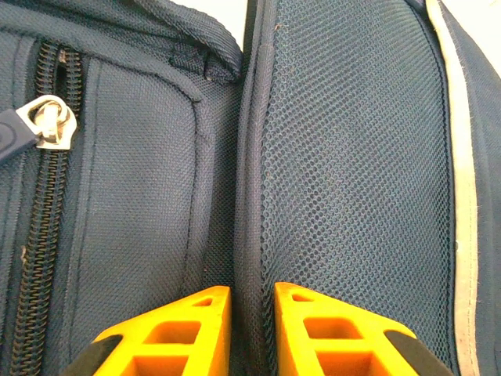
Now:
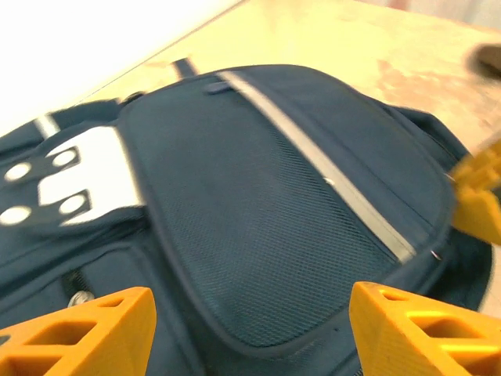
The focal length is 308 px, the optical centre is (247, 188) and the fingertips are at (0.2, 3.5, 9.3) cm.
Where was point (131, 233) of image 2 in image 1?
[195, 71]
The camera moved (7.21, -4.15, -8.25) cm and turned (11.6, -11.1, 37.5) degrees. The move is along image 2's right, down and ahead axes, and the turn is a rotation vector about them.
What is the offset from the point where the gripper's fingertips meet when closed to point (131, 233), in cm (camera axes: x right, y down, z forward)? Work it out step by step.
In image 1: (195, 71)
Lens distortion: small
Without the rotation = (195, 71) rotated by (-11.6, 11.1, -37.5) degrees = (215, 169)
Shift in x = 215 - 131 = 84 px
Pixels from centre = 215 - 247 = -32 px
Depth = (focal length × move right - pixels from centre × move ahead) / shift = (308 × 7.21 - (-32) × (-8.25)) / 84 = (2220.68 - 264) / 84 = 1956.68 / 84 = 23.3 cm
Right of the camera = (x - centre x) × depth / focal length = (131 - 247) × 23.3 / 308 = -8.8 cm
Down from the camera = (y - centre y) × depth / focal length = (233 - 188) × 23.3 / 308 = 3.4 cm
Offset = (right, down, depth) - fingertips = (-8.8, 3.4, 23.3) - (0.2, 3.5, 9.3) = (-9.0, -0.1, 14.0) cm
Would the fingertips close on that exact spot? no
